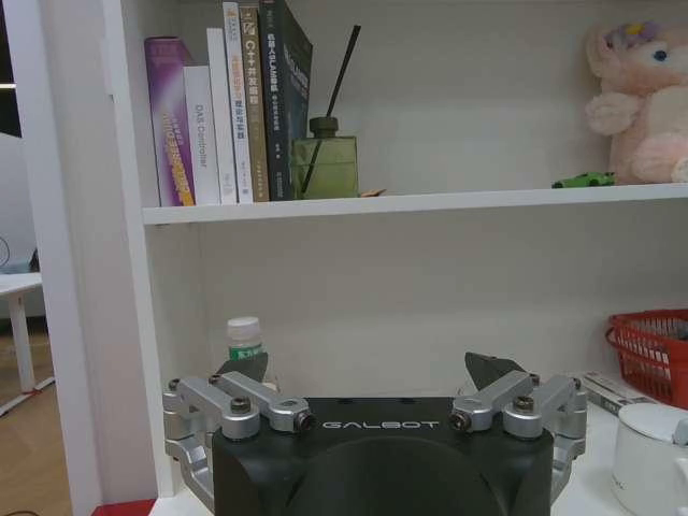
**Of the surface at 443,325 and the surface at 181,317, which one is farther from the camera?
A: the surface at 181,317 B: the surface at 443,325**
B: the surface at 443,325

**Of the surface at 512,302 and the surface at 145,286, which one is farther from the camera?
A: the surface at 512,302 B: the surface at 145,286**
A: the surface at 512,302

**Please estimate how far the surface at 591,138 lies from the surface at 181,317.
A: 29.7 in B: 14.6 in**
A: 29.7 in

**please estimate depth for the surface at 113,496
A: 17.0 in B: 53.0 in C: 93.7 in D: 30.0 in**
D: 30.0 in

**How far does the surface at 512,302 sit from the surface at 145,286?
A: 45.9 in B: 24.2 in**
B: 24.2 in

**Depth to the surface at 591,138, please.
A: 29.8 in B: 18.8 in**
A: 29.8 in

**What is the depth value of the surface at 257,235?
A: 14.2 in B: 114.3 in C: 28.5 in D: 57.1 in**
C: 28.5 in

